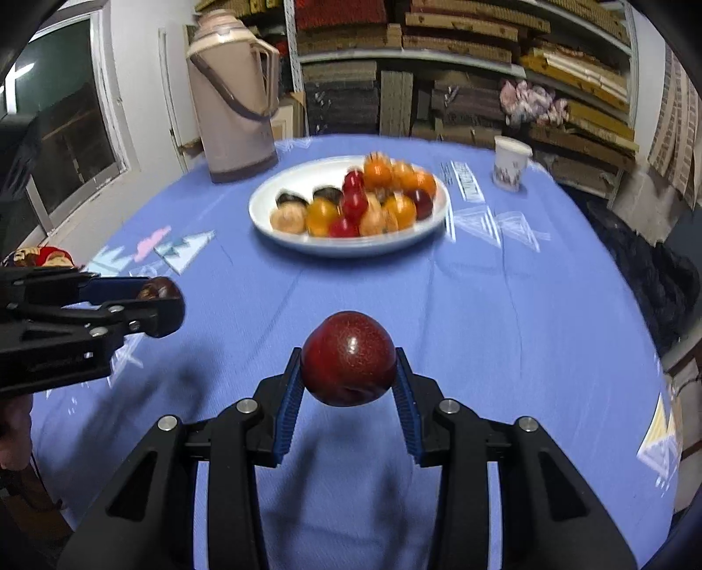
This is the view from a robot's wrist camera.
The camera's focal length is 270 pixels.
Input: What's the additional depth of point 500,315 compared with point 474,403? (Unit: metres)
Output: 0.052
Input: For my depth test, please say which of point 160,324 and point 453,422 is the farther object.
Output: point 160,324
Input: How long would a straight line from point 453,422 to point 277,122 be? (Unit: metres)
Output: 1.534
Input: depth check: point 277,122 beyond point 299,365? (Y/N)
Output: Y
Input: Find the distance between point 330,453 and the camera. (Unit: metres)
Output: 0.153
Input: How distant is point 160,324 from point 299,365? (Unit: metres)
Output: 0.094
